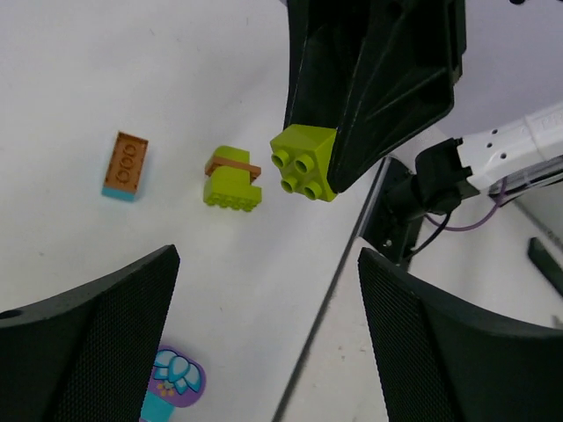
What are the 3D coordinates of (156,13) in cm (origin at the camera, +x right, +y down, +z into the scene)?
(-17.8, -28.6, 48.8)

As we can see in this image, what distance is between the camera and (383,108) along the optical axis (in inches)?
6.53

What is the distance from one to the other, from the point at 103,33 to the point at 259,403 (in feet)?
1.570

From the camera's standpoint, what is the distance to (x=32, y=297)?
0.297 m

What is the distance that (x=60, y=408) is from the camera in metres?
0.075

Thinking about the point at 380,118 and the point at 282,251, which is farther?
the point at 282,251

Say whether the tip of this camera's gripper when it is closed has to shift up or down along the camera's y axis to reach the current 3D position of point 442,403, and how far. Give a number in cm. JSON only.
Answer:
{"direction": "down", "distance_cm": 2.4}

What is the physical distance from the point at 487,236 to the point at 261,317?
21.99 inches

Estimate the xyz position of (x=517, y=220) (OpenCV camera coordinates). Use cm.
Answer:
(56.3, 1.7, 80.8)

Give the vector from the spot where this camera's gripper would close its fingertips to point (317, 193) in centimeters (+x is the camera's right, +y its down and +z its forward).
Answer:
(2.4, -2.7, 2.2)

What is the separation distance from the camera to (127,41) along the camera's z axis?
0.445m

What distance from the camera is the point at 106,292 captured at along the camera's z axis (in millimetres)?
93

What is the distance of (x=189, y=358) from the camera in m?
0.341

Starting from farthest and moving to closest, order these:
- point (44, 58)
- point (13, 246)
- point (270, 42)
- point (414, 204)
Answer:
point (270, 42) > point (414, 204) > point (44, 58) > point (13, 246)

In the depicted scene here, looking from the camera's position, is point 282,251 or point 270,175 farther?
point 270,175

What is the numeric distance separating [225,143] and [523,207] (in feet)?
2.578

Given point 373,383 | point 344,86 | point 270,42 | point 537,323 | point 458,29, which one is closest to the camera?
point 458,29

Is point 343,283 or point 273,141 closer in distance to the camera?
point 273,141

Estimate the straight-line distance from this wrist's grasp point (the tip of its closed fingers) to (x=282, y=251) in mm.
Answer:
296

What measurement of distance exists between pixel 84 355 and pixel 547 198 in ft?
3.411

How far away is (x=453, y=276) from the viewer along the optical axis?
23.82 inches

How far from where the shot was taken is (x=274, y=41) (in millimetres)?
600

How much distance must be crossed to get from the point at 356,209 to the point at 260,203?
0.170m

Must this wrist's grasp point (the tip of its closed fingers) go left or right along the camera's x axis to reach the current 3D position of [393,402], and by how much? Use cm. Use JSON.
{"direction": "right", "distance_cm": 4.1}

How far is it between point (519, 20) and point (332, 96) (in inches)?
22.40

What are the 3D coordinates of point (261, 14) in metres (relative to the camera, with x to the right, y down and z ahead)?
(-0.033, -0.355, 0.610)

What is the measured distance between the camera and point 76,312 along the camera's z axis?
0.079m
